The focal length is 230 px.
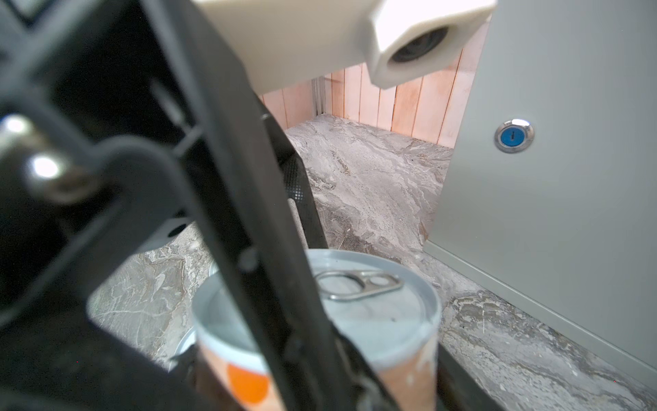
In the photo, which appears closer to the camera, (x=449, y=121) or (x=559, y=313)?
(x=559, y=313)

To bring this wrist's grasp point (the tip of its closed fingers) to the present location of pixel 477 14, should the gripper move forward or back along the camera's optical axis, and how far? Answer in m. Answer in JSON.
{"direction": "back", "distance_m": 0.033}

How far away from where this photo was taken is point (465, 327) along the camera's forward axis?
24.8cm

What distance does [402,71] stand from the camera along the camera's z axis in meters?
0.080

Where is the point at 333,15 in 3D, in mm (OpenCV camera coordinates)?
(6, -50, 66)

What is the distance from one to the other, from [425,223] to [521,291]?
5.56 inches

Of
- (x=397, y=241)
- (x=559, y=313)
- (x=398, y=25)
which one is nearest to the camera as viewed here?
(x=398, y=25)

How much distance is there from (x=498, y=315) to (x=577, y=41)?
0.242m

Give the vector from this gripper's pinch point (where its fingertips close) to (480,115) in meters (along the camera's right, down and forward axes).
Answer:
(0.153, -0.123, 0.112)

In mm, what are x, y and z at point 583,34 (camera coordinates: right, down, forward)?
(173, -99, 146)

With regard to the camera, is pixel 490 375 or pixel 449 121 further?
pixel 449 121

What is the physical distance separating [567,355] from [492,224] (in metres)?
0.131

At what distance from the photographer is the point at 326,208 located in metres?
0.420

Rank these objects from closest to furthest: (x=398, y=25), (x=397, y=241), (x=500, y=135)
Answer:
(x=398, y=25) < (x=500, y=135) < (x=397, y=241)

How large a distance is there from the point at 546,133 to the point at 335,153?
42.0 centimetres

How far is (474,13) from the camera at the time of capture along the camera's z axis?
0.201 feet

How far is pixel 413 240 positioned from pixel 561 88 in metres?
0.224

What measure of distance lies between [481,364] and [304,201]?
24.6 centimetres

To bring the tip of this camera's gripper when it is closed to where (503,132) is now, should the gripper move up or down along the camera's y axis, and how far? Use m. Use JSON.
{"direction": "up", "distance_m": 0.106}

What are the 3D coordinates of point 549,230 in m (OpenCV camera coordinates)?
(0.213, 0.024, 0.205)

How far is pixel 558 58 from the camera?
158 mm

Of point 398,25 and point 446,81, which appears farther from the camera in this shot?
point 446,81

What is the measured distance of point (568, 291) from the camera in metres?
0.214

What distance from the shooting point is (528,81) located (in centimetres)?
17.4

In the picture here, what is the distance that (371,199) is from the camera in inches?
16.78

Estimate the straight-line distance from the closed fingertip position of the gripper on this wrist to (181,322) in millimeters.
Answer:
263

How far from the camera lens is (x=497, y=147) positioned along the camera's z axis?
0.675ft
